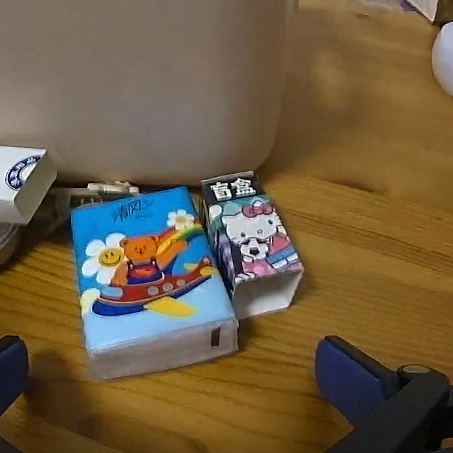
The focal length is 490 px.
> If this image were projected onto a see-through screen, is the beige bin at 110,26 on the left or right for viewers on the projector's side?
Left.
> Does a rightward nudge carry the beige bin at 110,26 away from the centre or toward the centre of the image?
Toward the centre.
